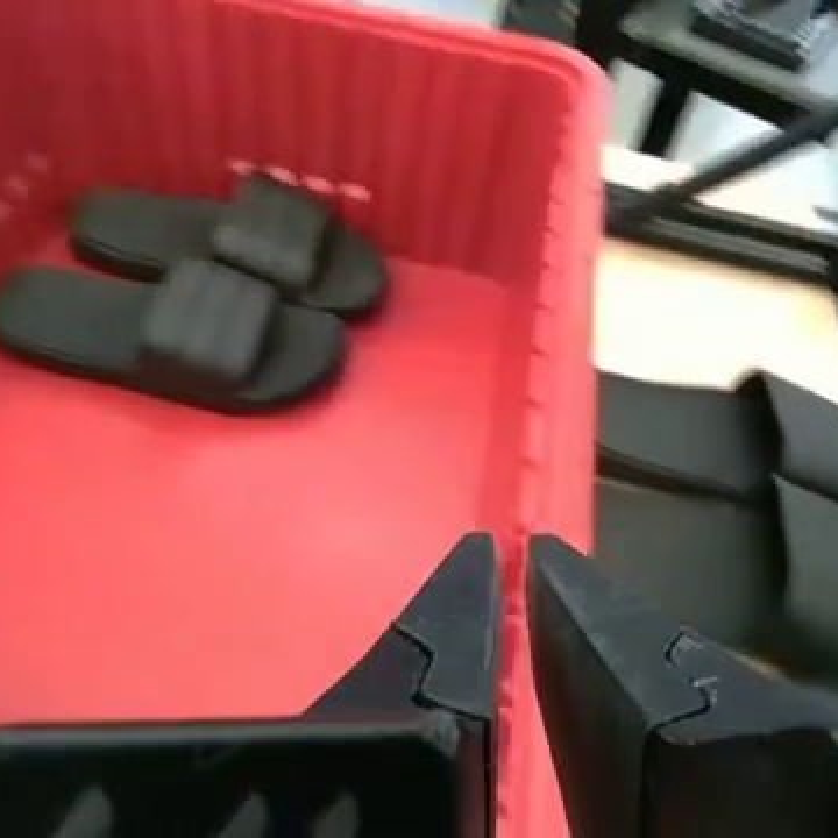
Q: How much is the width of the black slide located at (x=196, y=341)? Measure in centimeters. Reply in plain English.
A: To fit around the black slide located at (x=196, y=341), the fingers should spread 9.3 cm.
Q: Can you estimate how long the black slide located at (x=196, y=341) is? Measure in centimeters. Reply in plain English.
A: The length of the black slide located at (x=196, y=341) is about 24.6 cm.
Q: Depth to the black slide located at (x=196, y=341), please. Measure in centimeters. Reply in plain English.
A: In camera coordinates, the black slide located at (x=196, y=341) has a depth of 50.2 cm.
